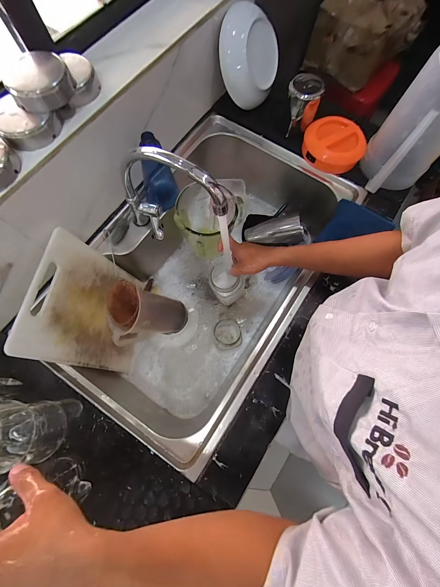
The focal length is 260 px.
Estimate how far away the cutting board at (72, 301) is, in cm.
59.6
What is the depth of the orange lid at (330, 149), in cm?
66.7
